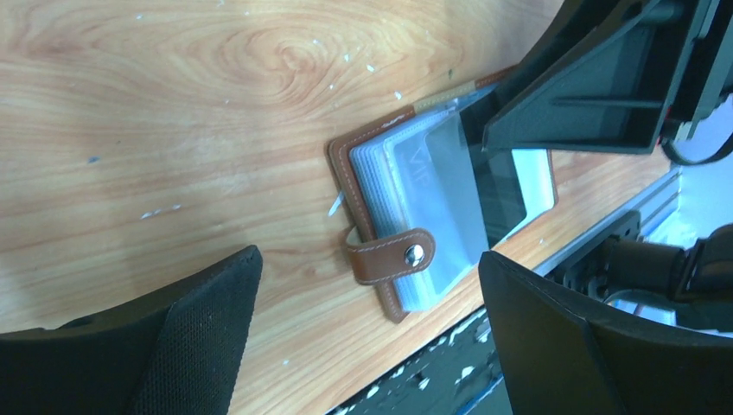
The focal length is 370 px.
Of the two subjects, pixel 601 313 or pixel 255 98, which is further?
pixel 255 98

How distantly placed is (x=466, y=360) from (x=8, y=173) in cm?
25.3

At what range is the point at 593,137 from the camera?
0.188m

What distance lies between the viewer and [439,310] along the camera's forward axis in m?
0.232

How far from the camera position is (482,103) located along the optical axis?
0.201 metres

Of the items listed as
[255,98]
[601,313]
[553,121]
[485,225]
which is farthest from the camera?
[485,225]

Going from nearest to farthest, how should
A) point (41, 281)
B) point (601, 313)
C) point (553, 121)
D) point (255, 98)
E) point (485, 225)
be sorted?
1. point (601, 313)
2. point (41, 281)
3. point (255, 98)
4. point (553, 121)
5. point (485, 225)

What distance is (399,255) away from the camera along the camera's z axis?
0.168 meters

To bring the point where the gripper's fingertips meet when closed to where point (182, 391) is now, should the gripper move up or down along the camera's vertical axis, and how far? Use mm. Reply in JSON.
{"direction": "down", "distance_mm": 25}

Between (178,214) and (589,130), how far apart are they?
0.191 meters

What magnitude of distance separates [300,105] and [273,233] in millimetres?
55

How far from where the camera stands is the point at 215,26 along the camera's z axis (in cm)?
13.4

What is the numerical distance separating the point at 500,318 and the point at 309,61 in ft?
0.417

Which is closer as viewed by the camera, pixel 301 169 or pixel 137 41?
pixel 137 41

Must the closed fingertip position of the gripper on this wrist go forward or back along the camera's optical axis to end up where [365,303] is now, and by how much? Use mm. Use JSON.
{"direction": "forward", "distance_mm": 44}

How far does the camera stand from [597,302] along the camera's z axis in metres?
0.094

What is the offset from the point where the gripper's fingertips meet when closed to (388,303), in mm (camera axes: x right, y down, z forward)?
(9, 30, 46)

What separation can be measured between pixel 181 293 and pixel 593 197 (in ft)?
1.242

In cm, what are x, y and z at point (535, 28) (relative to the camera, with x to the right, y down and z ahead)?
(11.7, -13.2, 26.8)

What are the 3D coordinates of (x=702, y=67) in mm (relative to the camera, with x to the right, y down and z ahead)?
(150, -66, 169)

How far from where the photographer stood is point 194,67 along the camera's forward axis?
0.431 ft

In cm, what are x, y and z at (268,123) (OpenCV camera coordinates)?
(-4.2, -3.6, 15.1)

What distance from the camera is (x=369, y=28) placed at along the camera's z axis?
0.581 ft

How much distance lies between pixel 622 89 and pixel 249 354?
0.692 ft

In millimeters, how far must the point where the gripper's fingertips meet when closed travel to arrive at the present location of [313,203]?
39

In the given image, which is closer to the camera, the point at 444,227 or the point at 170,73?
the point at 170,73

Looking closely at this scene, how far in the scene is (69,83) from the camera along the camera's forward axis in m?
0.111
